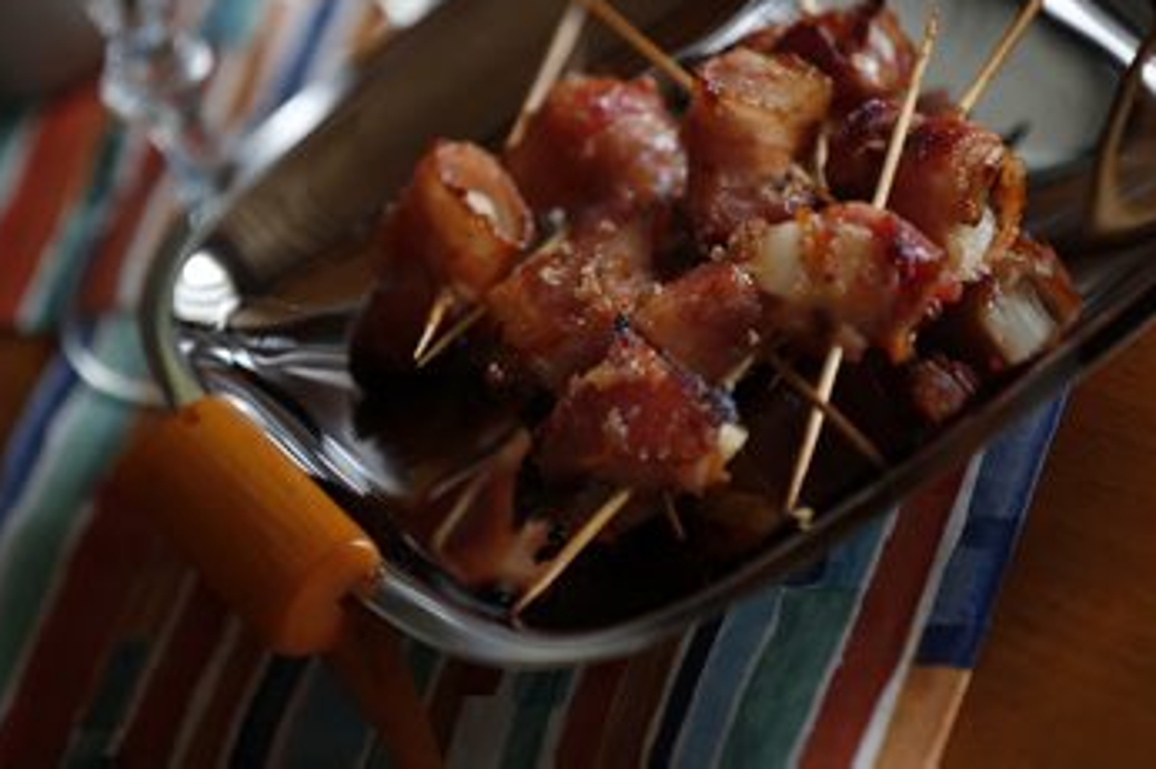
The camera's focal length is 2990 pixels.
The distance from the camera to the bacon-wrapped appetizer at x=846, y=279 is 52.7 centimetres.
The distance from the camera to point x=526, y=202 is 58.7 centimetres.
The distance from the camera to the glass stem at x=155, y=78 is 66.6 centimetres.
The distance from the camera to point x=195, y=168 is 67.7 centimetres.
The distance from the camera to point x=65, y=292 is 68.1 centimetres.
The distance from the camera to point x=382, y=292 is 57.6 centimetres.
